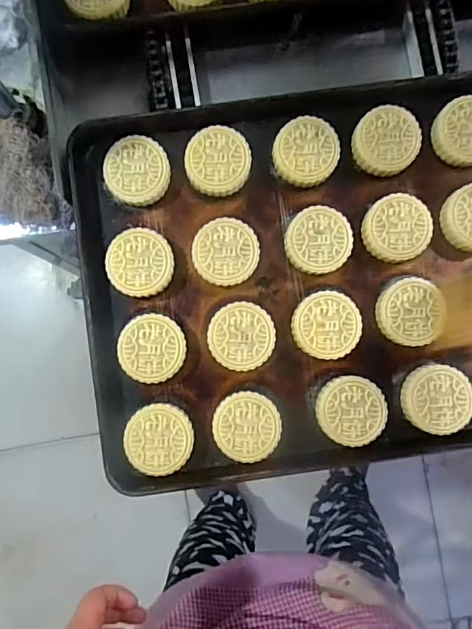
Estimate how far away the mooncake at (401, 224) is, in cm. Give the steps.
Opposite edges: (360, 229), (433, 229)
Physical size ≈ 8.0 cm
Apparent size = 433 - 360 = 73 px
Focal length ≈ 480 px
Depth = focal length × physical size / apparent size = 480 × 8.0 / 73 = 52.6 cm
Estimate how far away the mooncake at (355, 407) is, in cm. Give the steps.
Opposite edges: (315, 411), (388, 411)
Physical size ≈ 7.7 cm
Apparent size = 388 - 315 = 73 px
Depth = focal length × physical size / apparent size = 480 × 7.7 / 73 = 50.6 cm
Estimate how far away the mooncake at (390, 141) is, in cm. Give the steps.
Opposite edges: (386, 104), (386, 176)
Physical size ≈ 7.9 cm
Apparent size = 176 - 104 = 72 px
Depth = focal length × physical size / apparent size = 480 × 7.9 / 72 = 52.7 cm
